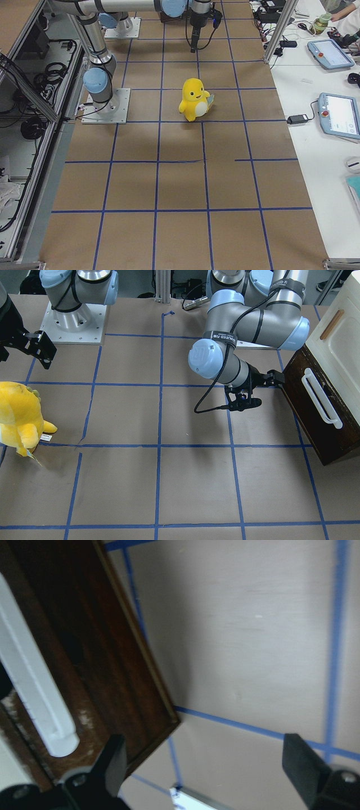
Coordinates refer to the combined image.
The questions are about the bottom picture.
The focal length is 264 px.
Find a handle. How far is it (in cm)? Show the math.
Pixel: (33, 692)
Edges: (8, 676), (43, 659)
Size in pixels = √((43 - 8)² + (676 - 659)²) = 39 px
Actual size ≈ 3.6 cm
Depth = focal length × actual size / size in pixels = 264 × 3.6 / 39 = 24.4 cm
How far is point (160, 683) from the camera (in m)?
0.39
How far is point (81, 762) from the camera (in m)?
0.29
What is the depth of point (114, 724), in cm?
32.3
